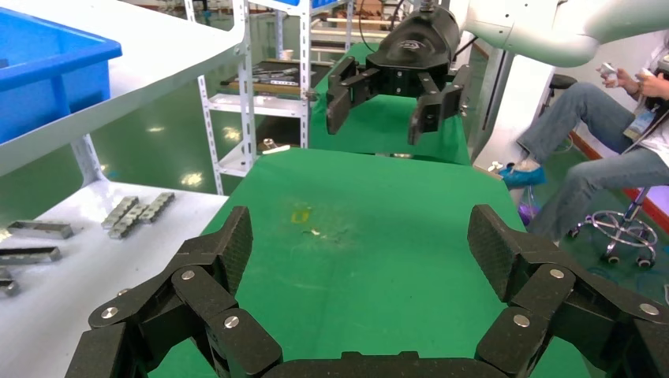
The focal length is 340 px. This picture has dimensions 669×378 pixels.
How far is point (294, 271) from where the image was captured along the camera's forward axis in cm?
48.0

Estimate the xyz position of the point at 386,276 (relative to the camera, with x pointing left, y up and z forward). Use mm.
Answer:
(-71, -117, 481)

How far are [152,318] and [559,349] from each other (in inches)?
18.10

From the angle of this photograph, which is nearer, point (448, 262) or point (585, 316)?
point (585, 316)

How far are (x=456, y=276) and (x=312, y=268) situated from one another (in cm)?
20.5

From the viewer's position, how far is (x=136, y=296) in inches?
3.87

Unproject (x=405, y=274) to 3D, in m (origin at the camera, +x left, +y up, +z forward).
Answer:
(-0.099, -0.116, 0.487)

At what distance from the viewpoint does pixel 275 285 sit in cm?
45.8

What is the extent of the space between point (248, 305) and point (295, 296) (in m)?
0.06

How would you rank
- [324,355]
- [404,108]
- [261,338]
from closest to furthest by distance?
[261,338], [324,355], [404,108]

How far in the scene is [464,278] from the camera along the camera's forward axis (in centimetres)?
48.6

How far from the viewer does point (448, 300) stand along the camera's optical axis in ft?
1.49

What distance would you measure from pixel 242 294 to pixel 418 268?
248mm

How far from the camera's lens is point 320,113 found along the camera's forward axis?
1.09 m

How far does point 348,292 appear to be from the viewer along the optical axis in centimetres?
45.6

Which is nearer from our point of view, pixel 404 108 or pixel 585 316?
pixel 585 316

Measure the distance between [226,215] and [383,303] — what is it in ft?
0.96

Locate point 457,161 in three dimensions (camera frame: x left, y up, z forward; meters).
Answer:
(-0.360, 0.095, 1.007)

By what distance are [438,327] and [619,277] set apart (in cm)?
172.2

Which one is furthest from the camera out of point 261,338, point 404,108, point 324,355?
point 404,108

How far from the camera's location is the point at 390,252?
521 mm

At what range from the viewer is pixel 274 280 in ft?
1.52
